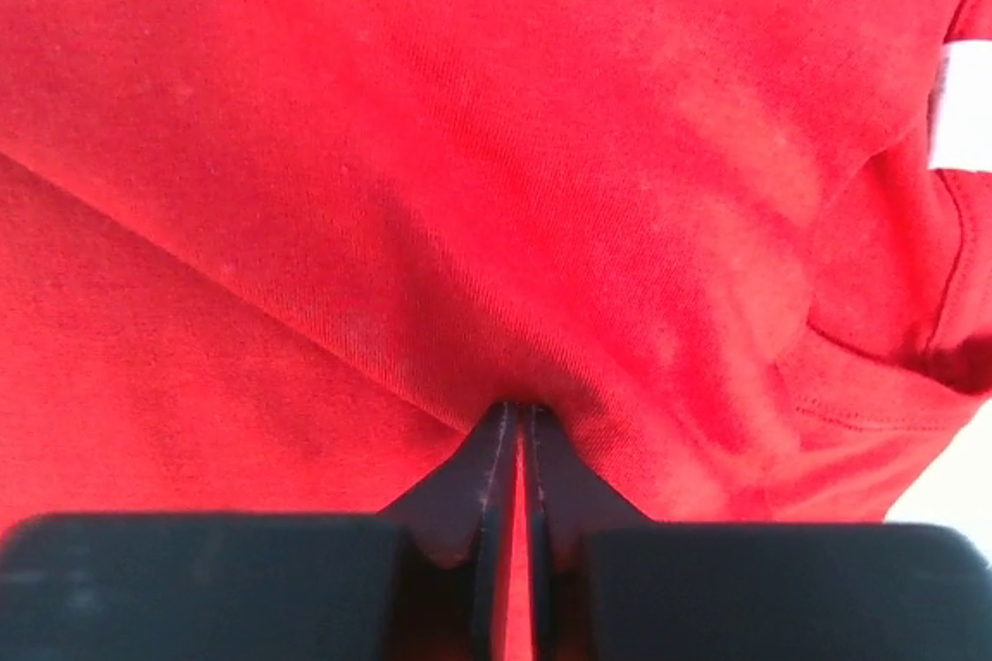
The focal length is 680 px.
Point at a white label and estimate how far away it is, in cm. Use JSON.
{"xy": [977, 104], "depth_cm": 14.0}
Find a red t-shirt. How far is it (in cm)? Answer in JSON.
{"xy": [325, 194], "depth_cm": 11.7}
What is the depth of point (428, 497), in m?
0.092
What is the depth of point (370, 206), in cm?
12.0
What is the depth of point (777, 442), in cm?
16.5
